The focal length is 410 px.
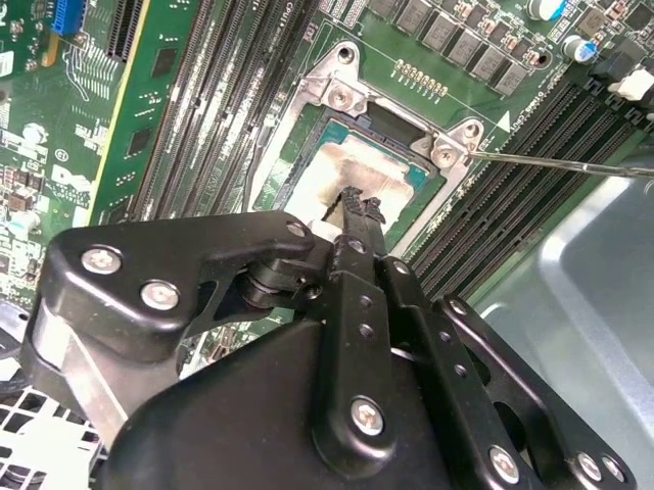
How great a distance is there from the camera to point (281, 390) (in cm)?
6.6

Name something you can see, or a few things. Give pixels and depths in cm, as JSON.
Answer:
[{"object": "rod", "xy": [562, 164], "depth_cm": 11.6}]

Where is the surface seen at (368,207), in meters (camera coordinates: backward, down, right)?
(-0.157, -0.014, 0.017)

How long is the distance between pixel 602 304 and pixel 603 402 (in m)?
0.036

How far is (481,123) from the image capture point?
0.504 ft

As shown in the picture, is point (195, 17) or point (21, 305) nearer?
point (195, 17)

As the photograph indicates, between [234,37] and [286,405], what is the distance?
4.80 inches

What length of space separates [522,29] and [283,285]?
0.384 ft

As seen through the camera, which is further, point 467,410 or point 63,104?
point 63,104

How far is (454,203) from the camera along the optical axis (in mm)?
174

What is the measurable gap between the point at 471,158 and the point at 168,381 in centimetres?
13.6

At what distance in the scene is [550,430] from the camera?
0.290 ft

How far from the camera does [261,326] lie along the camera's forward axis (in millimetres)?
218

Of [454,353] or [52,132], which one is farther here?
[52,132]

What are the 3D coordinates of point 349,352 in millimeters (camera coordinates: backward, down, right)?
(-73, 20, 5)

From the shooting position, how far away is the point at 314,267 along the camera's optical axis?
0.357ft

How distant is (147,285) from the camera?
0.228 ft

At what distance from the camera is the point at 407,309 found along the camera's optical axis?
0.103m
